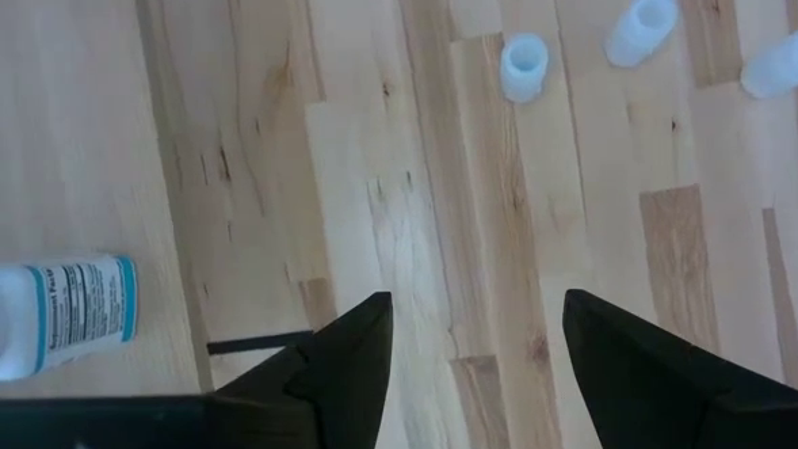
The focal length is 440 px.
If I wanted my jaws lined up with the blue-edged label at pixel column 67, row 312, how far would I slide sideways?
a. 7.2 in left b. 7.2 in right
a
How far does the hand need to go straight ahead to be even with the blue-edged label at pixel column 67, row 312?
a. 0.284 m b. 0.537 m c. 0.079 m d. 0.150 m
c
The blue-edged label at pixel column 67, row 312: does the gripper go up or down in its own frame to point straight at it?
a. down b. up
a
